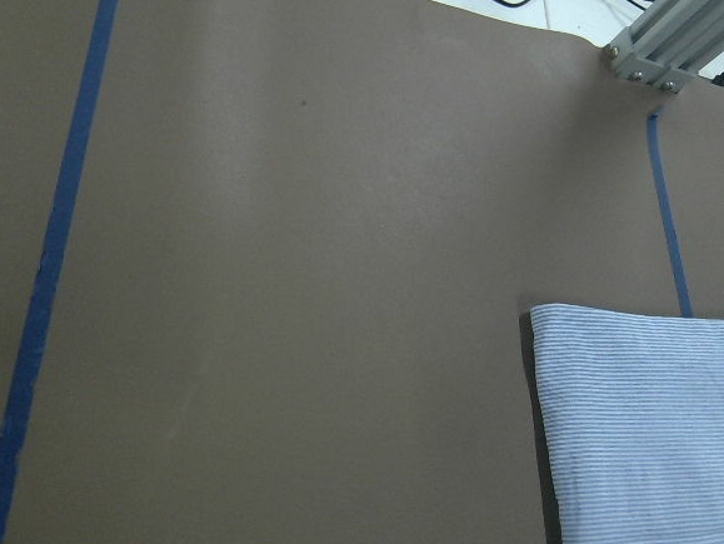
<question>Where along the depth axis is pixel (194, 220), counting from the camera (centimetres)? Tell me briefly.</question>
<answer>Roughly 30.8 centimetres.</answer>
<question>What depth does the camera see pixel (580, 128) at (centimetres)? Tell me briefly.</question>
<answer>Maybe 43.2 centimetres.</answer>
<question>How far does pixel (273, 246) lie from the point of view of this shot (centimetres)? Tell me briefly.</question>
<answer>Around 31.7 centimetres.</answer>
<question>Distance of pixel (246, 20) from the lens (centimetres)? Tell me briefly.</question>
<answer>Its depth is about 36.7 centimetres.</answer>
<question>What's the distance between pixel (194, 220) and pixel (580, 128) (centimetres)? Tell me briefly.</question>
<answer>It's about 29.0 centimetres.</answer>
